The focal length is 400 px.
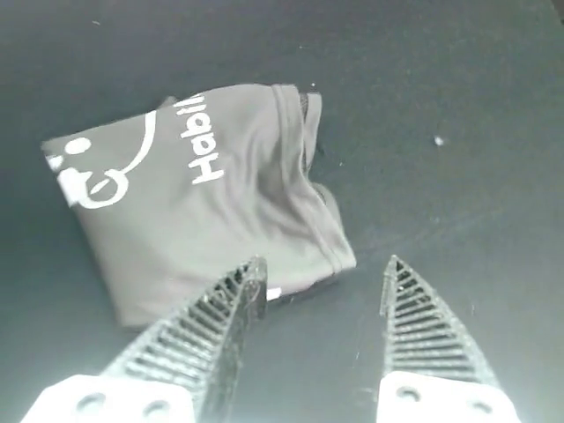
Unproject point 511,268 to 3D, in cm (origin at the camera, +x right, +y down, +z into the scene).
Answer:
(17.7, 4.6, 32.5)

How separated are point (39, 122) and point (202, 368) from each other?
296 mm

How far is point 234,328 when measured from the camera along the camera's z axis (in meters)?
0.105

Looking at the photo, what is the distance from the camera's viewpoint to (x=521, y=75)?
36.8 centimetres

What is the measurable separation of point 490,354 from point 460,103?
21.1cm

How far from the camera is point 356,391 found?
0.966 feet

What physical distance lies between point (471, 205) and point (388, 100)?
0.374ft

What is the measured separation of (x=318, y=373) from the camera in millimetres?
294

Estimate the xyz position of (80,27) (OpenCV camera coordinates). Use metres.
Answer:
(-0.173, -0.150, 0.323)

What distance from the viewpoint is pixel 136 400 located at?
0.074m

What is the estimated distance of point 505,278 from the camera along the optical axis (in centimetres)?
32.3

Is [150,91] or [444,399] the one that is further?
[150,91]

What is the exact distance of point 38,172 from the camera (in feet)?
0.969

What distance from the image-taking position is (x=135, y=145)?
27.8 centimetres

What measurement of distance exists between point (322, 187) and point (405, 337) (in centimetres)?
22.5

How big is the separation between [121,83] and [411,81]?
0.244 meters

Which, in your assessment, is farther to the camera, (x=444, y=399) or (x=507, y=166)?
(x=507, y=166)

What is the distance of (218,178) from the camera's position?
28.2cm

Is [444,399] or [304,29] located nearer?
[444,399]

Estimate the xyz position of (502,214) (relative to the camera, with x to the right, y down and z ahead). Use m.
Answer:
(0.175, 0.002, 0.335)

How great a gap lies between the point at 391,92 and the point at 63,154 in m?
0.262
